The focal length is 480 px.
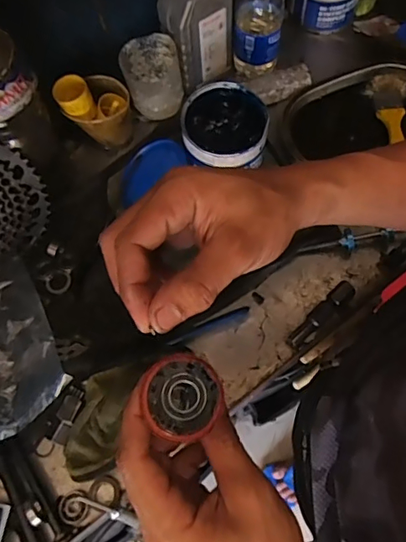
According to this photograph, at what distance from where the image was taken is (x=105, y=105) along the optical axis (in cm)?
61.3

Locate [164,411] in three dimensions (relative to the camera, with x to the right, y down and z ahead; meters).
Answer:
(-0.021, 0.078, 0.277)

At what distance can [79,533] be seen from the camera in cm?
50.4

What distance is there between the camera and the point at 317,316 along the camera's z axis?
0.535 m

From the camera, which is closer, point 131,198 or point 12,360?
point 12,360

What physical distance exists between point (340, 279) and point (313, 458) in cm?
20.0

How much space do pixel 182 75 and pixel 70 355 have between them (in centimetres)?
37.4

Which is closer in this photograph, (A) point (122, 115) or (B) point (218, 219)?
(B) point (218, 219)

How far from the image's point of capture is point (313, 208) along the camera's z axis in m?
0.304

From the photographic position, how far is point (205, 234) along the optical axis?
28.0cm

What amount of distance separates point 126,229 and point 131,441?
11.7cm

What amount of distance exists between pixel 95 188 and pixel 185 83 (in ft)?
0.603

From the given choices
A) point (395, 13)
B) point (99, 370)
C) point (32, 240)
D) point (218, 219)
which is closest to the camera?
point (218, 219)

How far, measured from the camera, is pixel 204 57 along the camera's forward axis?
2.029 feet

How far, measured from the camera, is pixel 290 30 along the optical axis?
2.285ft

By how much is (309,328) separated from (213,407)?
0.889 feet

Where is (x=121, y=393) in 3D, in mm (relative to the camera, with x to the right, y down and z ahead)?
(-81, 122, 499)

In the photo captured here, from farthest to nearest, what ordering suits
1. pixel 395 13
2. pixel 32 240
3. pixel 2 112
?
1. pixel 395 13
2. pixel 32 240
3. pixel 2 112

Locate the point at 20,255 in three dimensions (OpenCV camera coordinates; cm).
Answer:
(-22.0, -1.9, 59.6)

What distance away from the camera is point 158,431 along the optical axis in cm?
27.8

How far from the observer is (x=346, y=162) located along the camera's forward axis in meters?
0.323

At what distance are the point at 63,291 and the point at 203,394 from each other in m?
0.349

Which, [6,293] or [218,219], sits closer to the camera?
[218,219]
